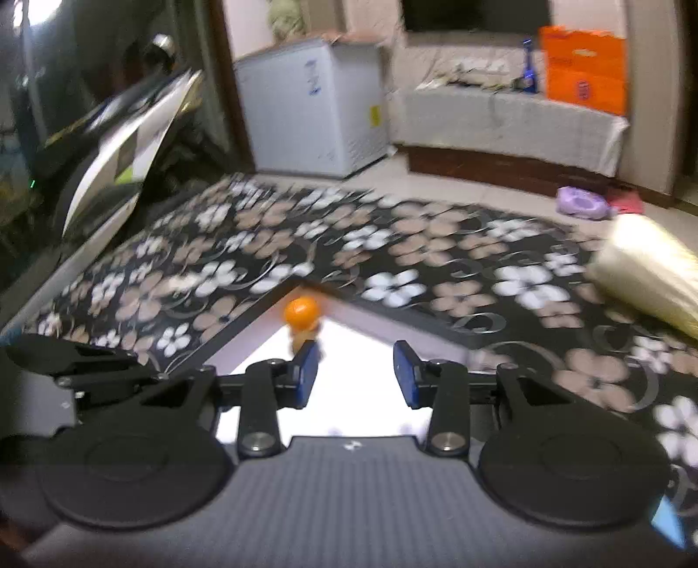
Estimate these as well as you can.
Has pixel (219, 79) got more than 100 in of space between it and the camera? True or false?
False.
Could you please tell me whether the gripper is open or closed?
The gripper is open.
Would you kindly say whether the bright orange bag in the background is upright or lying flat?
The bright orange bag is upright.
When you look at this photo, can you tell me which of the two, pixel (586, 116) or the orange at (302, 310), is positioned farther away from the camera that took it?
Pixel (586, 116).
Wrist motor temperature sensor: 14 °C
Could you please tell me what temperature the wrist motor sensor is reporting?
The wrist motor sensor is reporting 14 °C.
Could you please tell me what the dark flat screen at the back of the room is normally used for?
Watching television or videos.
